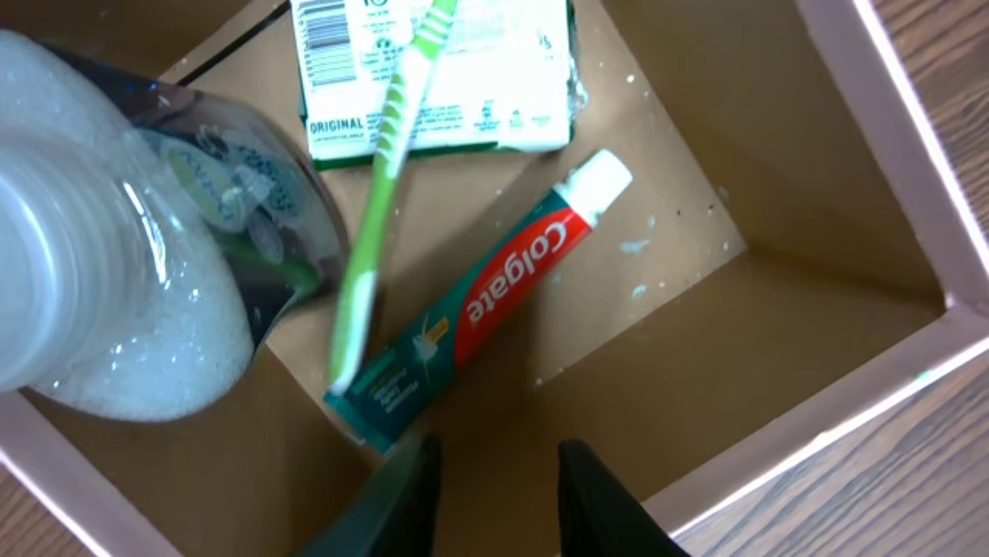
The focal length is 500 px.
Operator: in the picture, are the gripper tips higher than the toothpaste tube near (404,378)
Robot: no
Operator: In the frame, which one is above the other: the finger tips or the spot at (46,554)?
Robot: the finger tips
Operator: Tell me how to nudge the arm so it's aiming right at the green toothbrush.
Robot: 2.5 centimeters left, 6.2 centimeters up
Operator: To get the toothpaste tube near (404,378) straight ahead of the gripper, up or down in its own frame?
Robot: down
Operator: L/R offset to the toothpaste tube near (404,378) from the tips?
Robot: 3.4 centimeters left
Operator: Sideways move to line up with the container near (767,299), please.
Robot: 8.8 centimeters right
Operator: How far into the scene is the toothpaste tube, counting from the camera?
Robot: 19.2 centimeters
